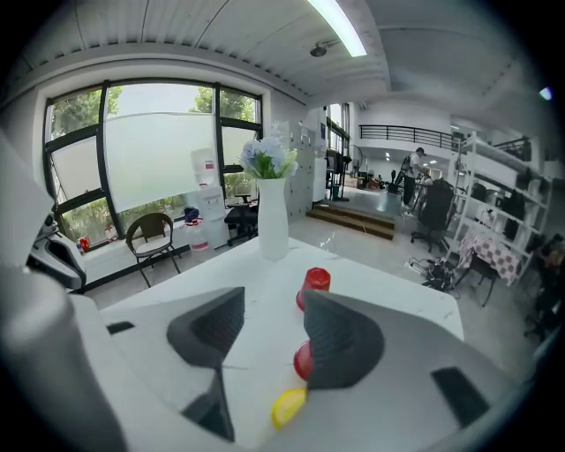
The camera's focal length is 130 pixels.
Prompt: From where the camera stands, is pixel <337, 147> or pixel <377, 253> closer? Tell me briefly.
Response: Should be pixel <377, 253>.

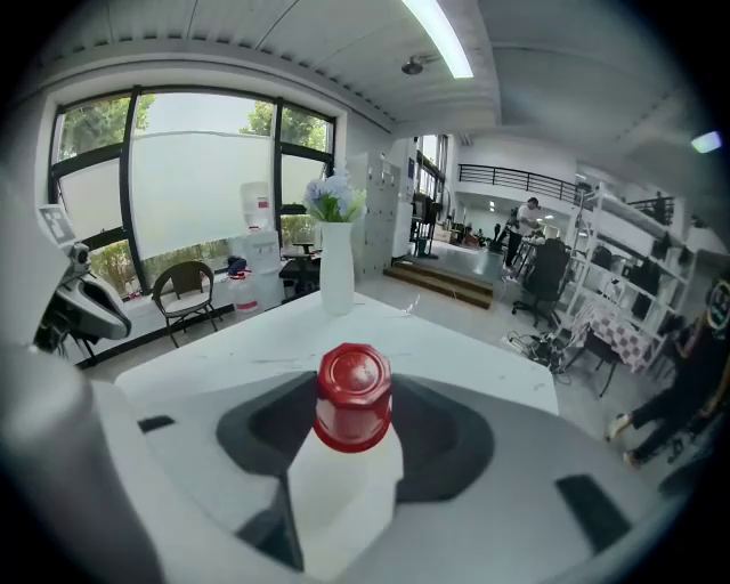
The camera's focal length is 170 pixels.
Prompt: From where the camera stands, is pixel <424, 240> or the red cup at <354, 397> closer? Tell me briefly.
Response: Should be the red cup at <354, 397>.

